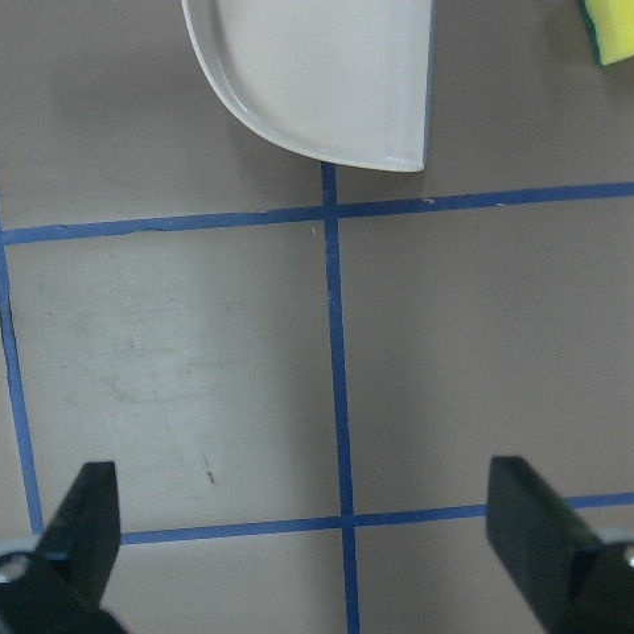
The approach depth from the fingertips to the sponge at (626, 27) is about 28 centimeters.
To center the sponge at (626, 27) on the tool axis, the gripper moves 22 centimeters right and 17 centimeters up.
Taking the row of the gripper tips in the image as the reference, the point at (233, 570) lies below it.
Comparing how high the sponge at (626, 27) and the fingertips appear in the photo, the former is higher.
